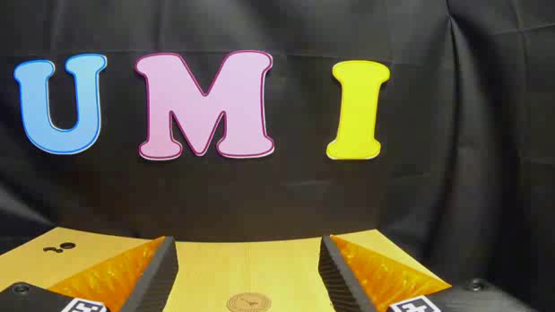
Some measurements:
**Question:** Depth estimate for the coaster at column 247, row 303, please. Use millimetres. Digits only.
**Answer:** 528

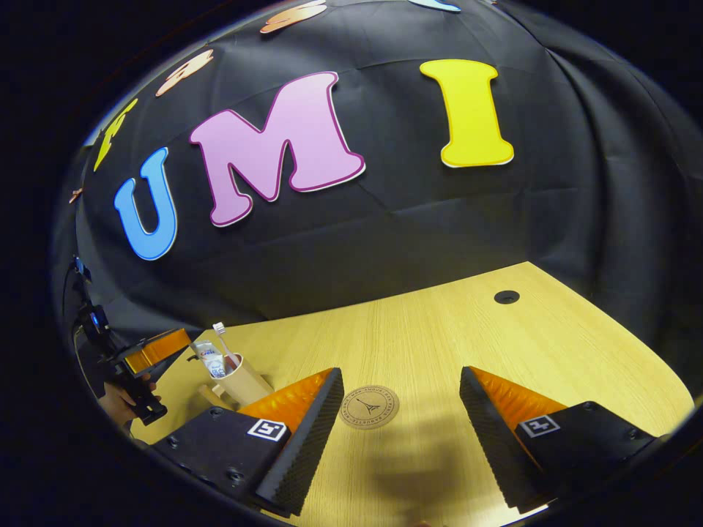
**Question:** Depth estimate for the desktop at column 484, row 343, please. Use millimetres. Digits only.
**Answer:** 313

